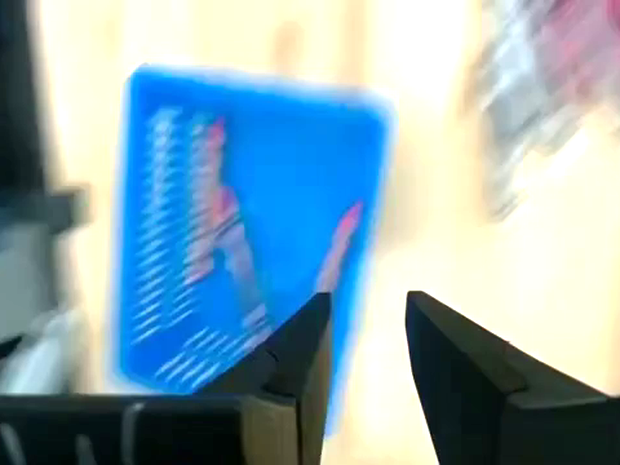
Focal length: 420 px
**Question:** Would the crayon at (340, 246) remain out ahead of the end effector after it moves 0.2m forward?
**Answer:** no

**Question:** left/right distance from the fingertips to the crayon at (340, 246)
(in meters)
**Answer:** Best guess: 0.008m to the left.

